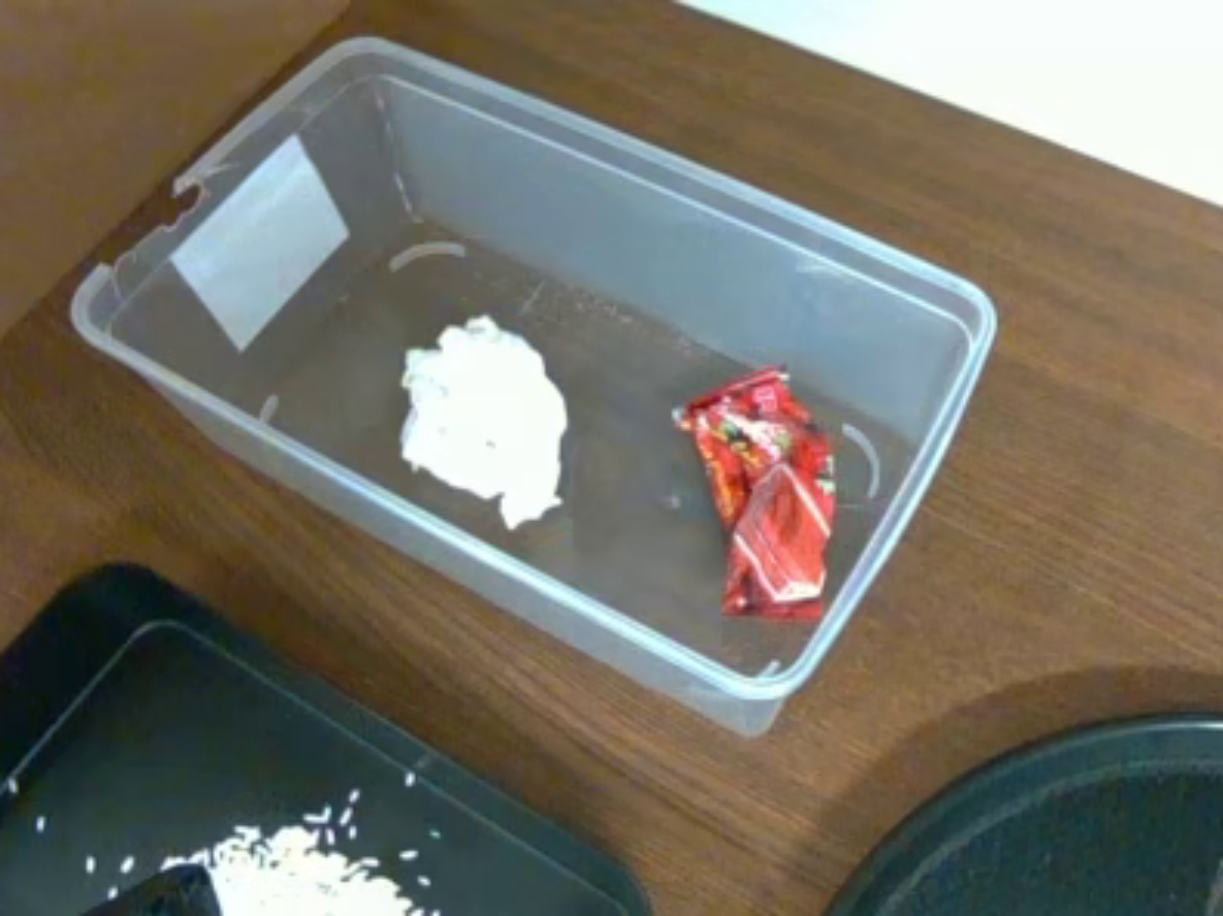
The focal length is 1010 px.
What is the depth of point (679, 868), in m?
0.39
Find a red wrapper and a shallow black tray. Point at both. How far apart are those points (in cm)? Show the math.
Red wrapper: at (760, 437), depth ≈ 42.8 cm
Shallow black tray: at (140, 728), depth ≈ 40.2 cm
Difference across the image ≈ 27.7 cm
Depth difference = 42.8 - 40.2 = 2.6 cm
Straight-line distance = sqrt(difference across the image^2 + depth difference^2) = sqrt(27.7^2 + 2.6^2) = 27.8 cm
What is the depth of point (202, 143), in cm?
54.9
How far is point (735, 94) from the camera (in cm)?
56.9
